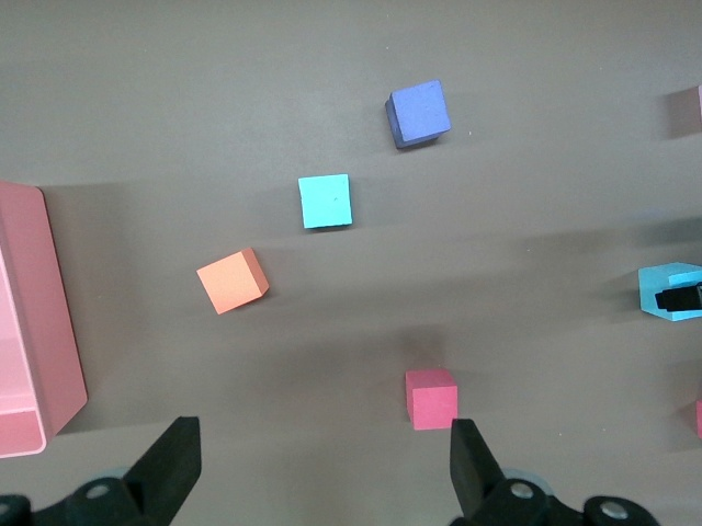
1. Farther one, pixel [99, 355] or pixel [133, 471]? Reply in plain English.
Depth comparison of pixel [99, 355] and pixel [133, 471]: the farther is pixel [99, 355].
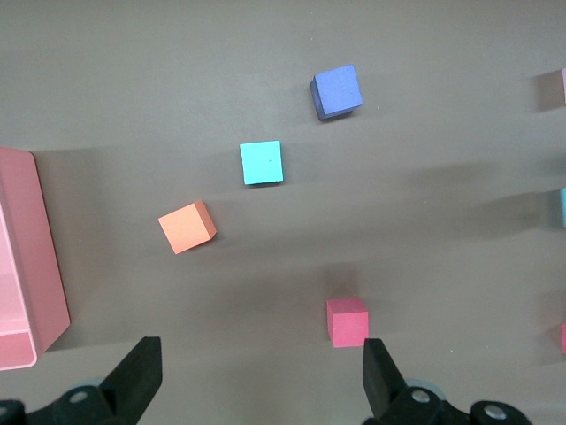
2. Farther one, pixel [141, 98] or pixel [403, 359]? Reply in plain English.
Depth comparison of pixel [141, 98] and pixel [403, 359]: the farther is pixel [403, 359].
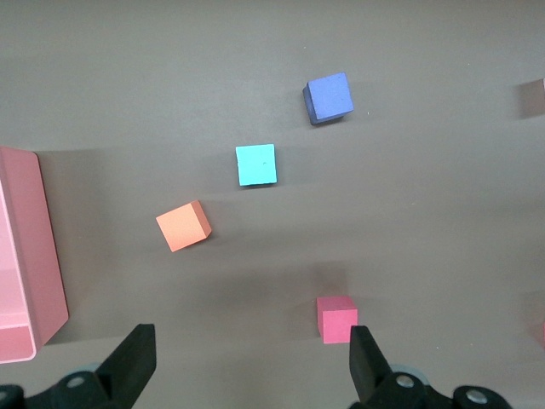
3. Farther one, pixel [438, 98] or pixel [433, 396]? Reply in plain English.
Depth comparison of pixel [438, 98] and pixel [433, 396]: the farther is pixel [438, 98].
